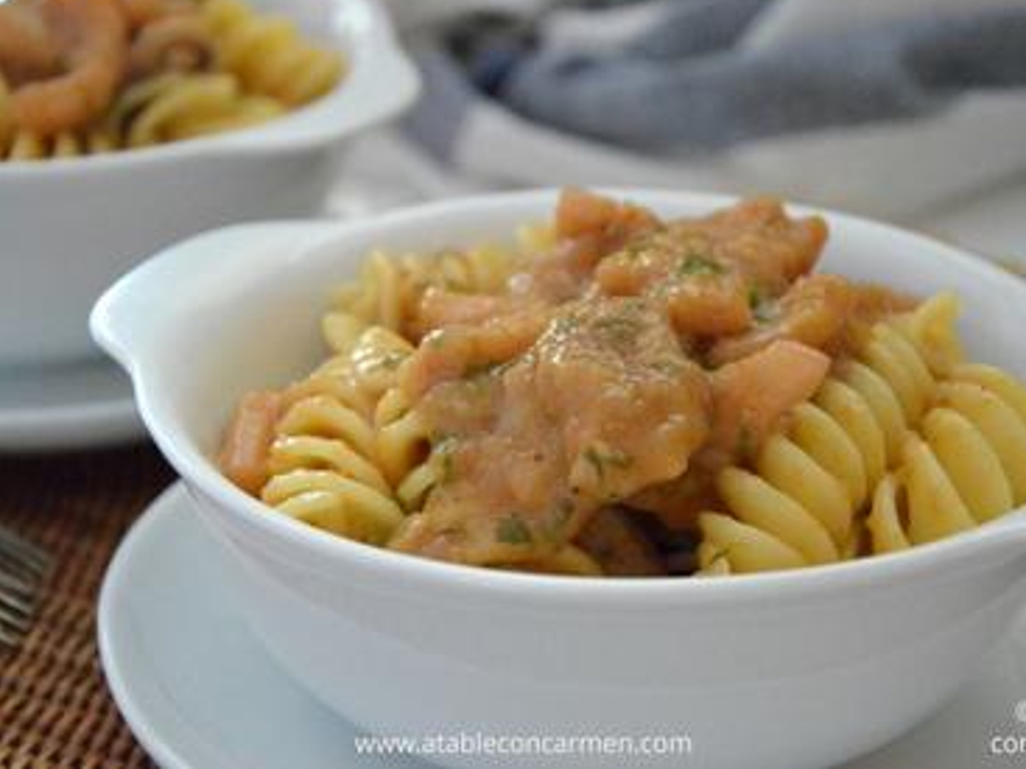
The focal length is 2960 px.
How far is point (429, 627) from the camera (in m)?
0.353
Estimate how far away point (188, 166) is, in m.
0.478
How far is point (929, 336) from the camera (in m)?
0.411
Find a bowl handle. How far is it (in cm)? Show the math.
Position in the image: (177, 272)
Edges: (93, 334), (325, 222)
Size in the image = √((325 - 93)² + (334 - 222)²) = 258 px
Actual size ≈ 3.6 cm
Distance from the camera = focal length · actual size / size in the image = 2960 · 3.6 / 258 = 41.3 cm
